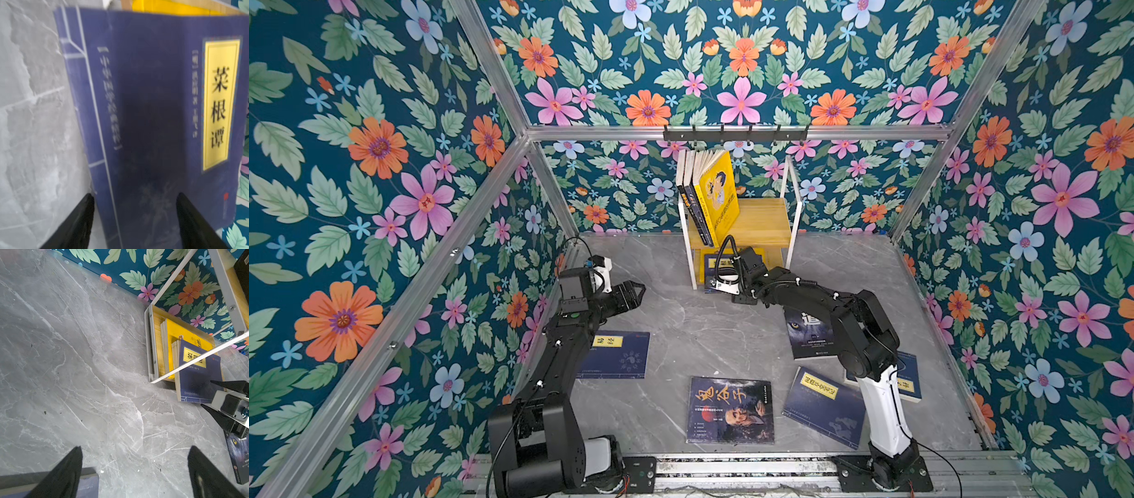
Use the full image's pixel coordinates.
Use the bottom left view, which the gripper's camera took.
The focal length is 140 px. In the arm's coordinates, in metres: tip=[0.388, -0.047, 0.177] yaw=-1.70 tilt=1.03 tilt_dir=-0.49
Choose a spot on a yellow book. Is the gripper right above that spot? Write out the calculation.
Yellow book: at (173, 335)
Where the gripper would land: (81, 453)
Error right in the image ≈ 0.167 m
Error up in the image ≈ 0.245 m
Image right, in the arm's axes = (cos(yaw), sin(yaw)) = (cos(-1.70), sin(-1.70)) = (-0.129, -0.992)
Image up, in the arm's axes = (-sin(yaw), cos(yaw)) = (0.992, -0.129)
Move = error right × image right + error up × image up = 0.167 × (-0.129, -0.992) + 0.245 × (0.992, -0.129) = (0.221, -0.197) m
Goal = tip + move = (0.388, -0.047) + (0.221, -0.197) = (0.609, -0.244) m
Distance to move = √(0.221² + (-0.197)²) = 0.296 m
Lined up (within 0.02 m)? 0.296 ≥ 0.02, so no
